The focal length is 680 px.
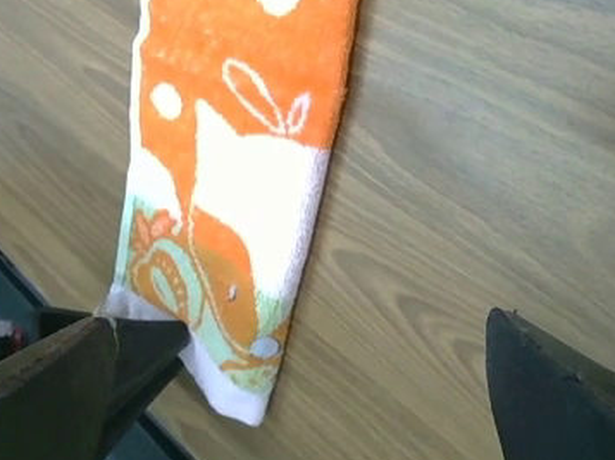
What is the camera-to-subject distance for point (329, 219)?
0.29 meters

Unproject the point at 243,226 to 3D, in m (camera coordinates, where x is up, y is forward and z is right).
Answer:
(0.001, 0.317, -0.029)

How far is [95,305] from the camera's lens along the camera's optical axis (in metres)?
0.44

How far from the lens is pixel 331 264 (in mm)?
301

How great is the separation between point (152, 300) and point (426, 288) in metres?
0.18

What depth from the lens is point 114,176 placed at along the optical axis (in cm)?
38.9

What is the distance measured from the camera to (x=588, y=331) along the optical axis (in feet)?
0.76

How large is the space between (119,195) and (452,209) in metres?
0.21

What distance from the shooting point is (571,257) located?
0.756 feet

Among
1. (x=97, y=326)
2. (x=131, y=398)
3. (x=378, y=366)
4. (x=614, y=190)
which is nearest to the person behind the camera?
(x=97, y=326)

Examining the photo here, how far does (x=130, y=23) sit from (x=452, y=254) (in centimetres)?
20.4

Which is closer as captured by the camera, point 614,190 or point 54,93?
point 614,190

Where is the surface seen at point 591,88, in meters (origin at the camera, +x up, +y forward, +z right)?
(0.044, 0.213, 0.090)

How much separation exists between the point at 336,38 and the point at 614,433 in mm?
204

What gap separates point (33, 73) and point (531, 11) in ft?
1.02

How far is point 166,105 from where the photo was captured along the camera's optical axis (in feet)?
1.10

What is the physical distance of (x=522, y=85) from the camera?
0.743 ft

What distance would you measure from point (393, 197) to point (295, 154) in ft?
0.15

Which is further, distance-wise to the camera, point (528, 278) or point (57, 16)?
point (57, 16)

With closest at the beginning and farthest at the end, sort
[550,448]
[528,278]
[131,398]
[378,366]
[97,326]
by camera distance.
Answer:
[550,448], [97,326], [528,278], [378,366], [131,398]

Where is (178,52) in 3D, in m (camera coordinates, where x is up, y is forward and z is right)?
(0.083, 0.323, -0.061)

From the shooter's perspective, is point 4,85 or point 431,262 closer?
point 431,262

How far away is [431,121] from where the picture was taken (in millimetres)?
252
